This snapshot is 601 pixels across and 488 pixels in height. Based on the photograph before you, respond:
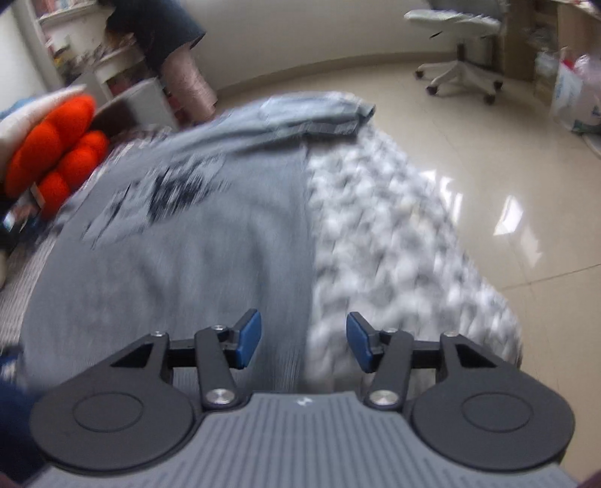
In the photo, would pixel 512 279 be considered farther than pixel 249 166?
Yes

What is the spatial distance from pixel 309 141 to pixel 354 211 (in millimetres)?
141

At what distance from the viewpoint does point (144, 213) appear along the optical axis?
1.035 feet

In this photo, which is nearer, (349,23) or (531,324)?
(531,324)

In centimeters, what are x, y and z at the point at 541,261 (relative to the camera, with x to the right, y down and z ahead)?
(62.4, 3.2, 52.7)

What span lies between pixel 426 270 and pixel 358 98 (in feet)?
4.79

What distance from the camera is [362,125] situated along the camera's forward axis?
0.34m

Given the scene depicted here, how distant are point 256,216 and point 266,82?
210.4cm

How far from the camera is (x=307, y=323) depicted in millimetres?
182

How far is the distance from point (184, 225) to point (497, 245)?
71.1cm

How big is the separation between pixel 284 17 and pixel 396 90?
103.1cm

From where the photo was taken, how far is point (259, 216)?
9.74 inches

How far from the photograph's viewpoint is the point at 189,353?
9.2cm

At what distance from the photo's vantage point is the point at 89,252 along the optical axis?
0.30m

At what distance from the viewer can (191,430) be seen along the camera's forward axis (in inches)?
1.85

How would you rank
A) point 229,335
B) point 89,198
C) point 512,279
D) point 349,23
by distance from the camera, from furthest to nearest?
point 349,23
point 512,279
point 89,198
point 229,335

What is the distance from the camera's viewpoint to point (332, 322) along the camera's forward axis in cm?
17.9

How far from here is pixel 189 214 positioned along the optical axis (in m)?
0.28

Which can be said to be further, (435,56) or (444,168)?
(435,56)

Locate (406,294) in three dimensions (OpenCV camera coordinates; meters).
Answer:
(0.070, 0.030, 0.177)

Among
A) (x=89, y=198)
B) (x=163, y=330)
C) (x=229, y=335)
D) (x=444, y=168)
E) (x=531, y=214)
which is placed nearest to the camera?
(x=229, y=335)

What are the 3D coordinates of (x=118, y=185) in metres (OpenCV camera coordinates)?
(-0.329, -0.114, 0.411)

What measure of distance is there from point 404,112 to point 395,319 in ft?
4.18
